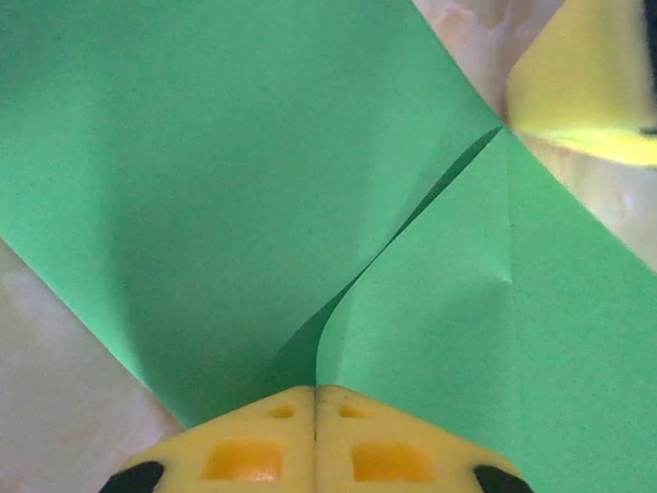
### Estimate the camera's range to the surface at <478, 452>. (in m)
0.069 meters.

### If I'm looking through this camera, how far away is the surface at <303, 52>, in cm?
10.3 centimeters.

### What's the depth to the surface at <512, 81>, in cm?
11.8 centimeters.

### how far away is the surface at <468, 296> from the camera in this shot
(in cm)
11.1 centimeters.

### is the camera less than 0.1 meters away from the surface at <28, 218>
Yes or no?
Yes.

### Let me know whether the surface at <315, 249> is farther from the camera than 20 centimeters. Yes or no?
No.

